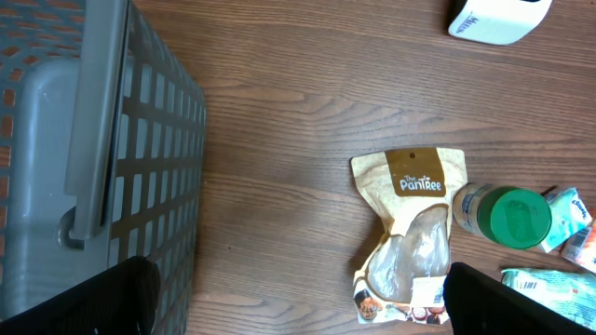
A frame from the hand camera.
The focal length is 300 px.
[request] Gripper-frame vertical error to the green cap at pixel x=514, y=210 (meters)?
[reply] down by 0.110 meters
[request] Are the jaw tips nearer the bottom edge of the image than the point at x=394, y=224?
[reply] yes
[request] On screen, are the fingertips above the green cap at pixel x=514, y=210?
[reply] no
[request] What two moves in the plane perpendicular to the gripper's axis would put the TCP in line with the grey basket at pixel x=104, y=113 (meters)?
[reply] left by 0.090 meters, up by 0.034 meters
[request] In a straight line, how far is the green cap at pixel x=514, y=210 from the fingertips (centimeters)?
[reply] about 32.4 centimeters
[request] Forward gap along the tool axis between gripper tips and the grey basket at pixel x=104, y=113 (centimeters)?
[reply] about 6.7 centimeters
